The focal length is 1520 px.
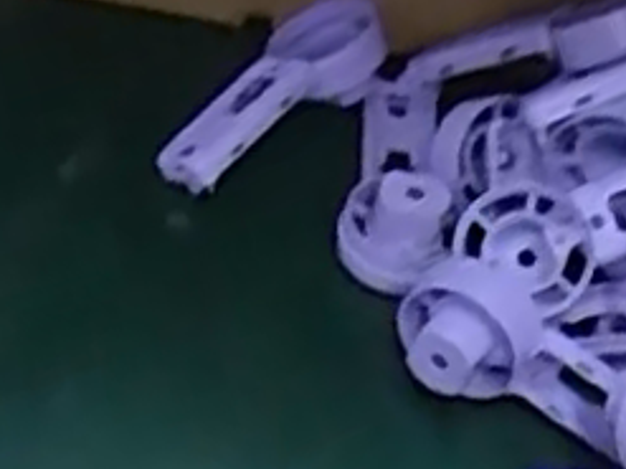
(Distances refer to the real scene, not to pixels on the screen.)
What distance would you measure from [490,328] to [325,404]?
55mm

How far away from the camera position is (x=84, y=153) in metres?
0.51

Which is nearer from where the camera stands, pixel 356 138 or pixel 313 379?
pixel 313 379

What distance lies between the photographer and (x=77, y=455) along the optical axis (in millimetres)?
431

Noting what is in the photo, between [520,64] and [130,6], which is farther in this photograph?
[130,6]

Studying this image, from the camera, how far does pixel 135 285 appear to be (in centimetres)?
48.2

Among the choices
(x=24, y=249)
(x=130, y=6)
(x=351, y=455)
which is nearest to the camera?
(x=351, y=455)

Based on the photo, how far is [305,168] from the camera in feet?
1.64

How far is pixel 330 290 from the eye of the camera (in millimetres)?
477

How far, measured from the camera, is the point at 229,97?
50.9cm

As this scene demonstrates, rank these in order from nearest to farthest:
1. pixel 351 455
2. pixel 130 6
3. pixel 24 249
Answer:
1. pixel 351 455
2. pixel 24 249
3. pixel 130 6

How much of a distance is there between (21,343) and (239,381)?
6.8 cm

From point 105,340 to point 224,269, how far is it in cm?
4.5

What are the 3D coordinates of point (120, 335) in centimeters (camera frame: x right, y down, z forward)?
(-6.0, 3.2, 47.0)

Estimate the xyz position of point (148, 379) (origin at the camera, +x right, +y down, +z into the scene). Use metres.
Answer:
(-0.050, 0.044, 0.458)

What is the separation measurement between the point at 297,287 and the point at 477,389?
6.6 centimetres

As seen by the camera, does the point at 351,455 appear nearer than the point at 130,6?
Yes

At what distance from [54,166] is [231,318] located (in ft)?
0.28

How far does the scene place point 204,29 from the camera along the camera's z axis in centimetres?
55.2

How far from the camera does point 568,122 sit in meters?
0.47

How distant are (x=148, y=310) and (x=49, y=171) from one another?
0.219 ft

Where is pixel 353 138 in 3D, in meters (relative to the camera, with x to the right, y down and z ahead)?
(0.014, -0.033, 0.517)

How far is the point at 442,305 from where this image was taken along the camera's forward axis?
0.44 m
